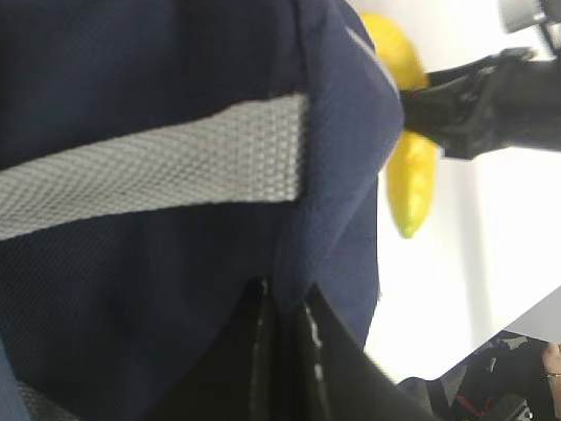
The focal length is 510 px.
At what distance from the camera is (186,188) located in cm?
10.4

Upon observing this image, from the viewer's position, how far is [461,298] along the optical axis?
1.859ft

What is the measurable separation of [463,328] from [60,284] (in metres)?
0.527

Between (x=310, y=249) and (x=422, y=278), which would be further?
(x=422, y=278)

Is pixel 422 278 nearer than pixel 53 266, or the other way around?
pixel 53 266

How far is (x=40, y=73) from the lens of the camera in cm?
11.6

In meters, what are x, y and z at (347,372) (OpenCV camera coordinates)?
(0.010, 0.025, 0.081)

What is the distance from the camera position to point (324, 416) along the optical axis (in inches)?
2.73

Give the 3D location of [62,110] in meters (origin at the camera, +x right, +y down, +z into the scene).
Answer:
(-0.050, -0.023, 0.117)

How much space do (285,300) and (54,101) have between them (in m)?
0.069

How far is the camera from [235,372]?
0.265ft

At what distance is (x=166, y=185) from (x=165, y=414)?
0.047 meters

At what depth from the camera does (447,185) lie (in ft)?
1.748

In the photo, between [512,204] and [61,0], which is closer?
[61,0]

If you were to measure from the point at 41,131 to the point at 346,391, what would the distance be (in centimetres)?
8.7

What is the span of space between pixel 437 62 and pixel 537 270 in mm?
348

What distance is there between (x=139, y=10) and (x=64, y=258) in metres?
0.061

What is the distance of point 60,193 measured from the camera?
0.340 ft

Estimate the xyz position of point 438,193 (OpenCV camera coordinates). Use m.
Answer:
(0.158, -0.017, 0.522)

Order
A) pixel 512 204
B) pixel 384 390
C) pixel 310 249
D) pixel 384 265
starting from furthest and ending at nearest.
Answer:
pixel 512 204 → pixel 384 265 → pixel 310 249 → pixel 384 390

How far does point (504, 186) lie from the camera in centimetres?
61.6

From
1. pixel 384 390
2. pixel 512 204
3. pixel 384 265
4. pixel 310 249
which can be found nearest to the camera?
pixel 384 390

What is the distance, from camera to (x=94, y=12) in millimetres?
117
